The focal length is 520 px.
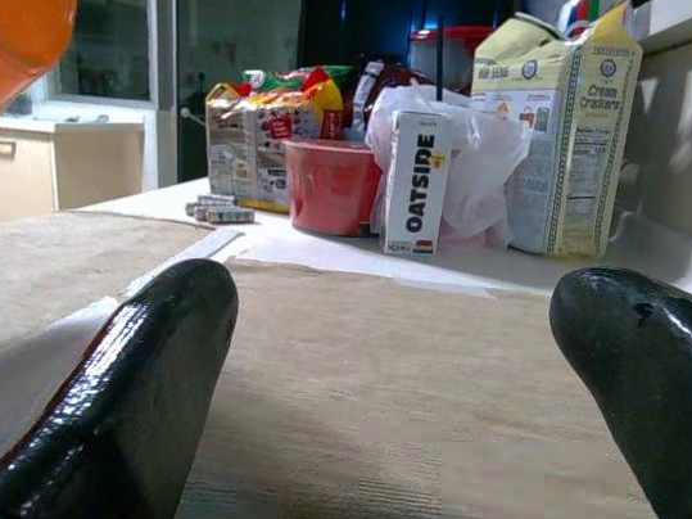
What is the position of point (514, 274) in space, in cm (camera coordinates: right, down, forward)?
(13.2, 1.2, 40.5)

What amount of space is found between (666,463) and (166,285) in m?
0.078

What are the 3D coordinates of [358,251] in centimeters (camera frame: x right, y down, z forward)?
(1.1, -0.7, 43.6)

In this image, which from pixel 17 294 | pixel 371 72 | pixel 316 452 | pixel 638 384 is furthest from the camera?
pixel 371 72

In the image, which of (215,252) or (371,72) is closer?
(215,252)

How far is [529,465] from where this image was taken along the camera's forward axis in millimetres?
171

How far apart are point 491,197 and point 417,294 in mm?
150

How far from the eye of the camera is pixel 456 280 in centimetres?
37.5

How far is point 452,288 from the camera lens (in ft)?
1.159

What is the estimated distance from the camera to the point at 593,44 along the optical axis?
1.336ft

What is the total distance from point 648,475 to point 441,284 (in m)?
0.287

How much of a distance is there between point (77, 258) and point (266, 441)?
246mm

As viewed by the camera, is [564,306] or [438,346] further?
[438,346]

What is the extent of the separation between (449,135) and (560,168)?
0.104 metres

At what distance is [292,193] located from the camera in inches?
19.79

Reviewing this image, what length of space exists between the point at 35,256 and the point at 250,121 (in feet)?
0.925

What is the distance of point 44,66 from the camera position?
212 mm

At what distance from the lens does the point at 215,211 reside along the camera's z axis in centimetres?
51.5

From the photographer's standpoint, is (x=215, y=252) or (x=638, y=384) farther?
(x=215, y=252)

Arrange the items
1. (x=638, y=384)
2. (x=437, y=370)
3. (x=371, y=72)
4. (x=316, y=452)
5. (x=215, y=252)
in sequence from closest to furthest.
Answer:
(x=638, y=384)
(x=316, y=452)
(x=437, y=370)
(x=215, y=252)
(x=371, y=72)

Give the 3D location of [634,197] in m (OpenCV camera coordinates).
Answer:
(0.309, -0.067, 0.545)

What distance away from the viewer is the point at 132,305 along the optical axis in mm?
77

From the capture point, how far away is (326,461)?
0.167m
